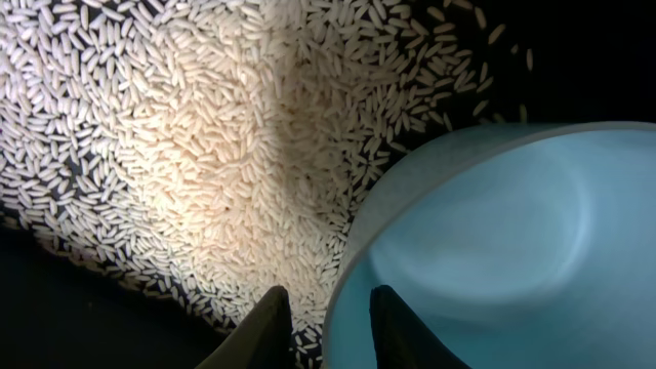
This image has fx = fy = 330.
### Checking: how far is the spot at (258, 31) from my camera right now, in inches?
The camera is 4.0 inches from the spot at (258, 31).

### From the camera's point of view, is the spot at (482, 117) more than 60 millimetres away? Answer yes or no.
Yes.

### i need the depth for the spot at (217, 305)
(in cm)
It's 14.5 centimetres away.

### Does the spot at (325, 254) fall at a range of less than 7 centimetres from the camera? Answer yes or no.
No.

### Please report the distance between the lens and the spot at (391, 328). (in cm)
It's roughly 7.1 centimetres from the lens.

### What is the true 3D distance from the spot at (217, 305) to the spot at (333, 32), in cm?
About 12.0 centimetres.

